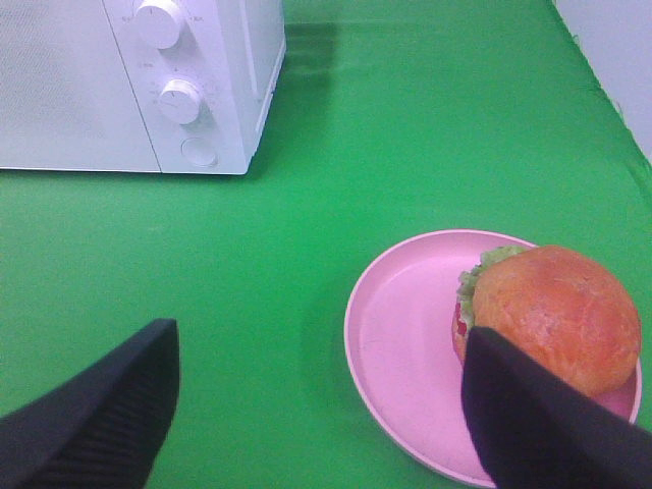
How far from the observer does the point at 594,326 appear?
11.93 inches

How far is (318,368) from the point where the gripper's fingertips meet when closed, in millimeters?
281

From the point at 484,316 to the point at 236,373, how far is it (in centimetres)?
18.9

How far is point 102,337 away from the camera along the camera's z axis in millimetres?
420

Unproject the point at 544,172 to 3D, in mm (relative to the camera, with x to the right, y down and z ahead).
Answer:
(228, -55, 537)

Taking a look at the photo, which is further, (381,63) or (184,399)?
(381,63)

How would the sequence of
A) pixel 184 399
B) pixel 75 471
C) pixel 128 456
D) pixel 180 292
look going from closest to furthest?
pixel 75 471 → pixel 128 456 → pixel 184 399 → pixel 180 292

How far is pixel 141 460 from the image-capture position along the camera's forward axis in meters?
0.10

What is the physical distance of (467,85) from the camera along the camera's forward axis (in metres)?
0.66

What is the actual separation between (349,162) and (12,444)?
1.675ft

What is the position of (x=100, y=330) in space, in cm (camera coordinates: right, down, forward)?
(-18.7, 8.7, 42.5)

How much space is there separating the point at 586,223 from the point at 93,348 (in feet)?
1.48

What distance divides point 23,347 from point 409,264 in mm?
325

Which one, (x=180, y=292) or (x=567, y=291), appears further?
(x=180, y=292)

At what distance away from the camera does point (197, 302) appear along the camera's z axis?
0.44 metres

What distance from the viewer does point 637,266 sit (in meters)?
0.45

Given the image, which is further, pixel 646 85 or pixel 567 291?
pixel 646 85

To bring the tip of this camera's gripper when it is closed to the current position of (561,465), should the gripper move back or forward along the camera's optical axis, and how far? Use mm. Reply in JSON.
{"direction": "back", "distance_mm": 41}

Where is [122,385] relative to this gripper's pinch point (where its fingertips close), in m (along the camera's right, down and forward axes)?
(-0.034, -0.004, -0.034)

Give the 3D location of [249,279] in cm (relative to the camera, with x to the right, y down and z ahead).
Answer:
(-6.9, 4.9, 45.4)

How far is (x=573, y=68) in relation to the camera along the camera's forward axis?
67.5cm

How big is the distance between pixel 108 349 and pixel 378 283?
225 mm

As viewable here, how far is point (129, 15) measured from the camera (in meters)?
0.42

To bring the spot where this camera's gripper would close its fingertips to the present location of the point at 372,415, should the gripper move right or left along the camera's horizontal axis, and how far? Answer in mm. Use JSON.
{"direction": "right", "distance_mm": 31}

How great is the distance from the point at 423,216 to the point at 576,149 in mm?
202

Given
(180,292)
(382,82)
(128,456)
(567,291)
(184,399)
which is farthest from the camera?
(382,82)

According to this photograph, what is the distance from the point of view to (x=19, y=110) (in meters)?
0.50
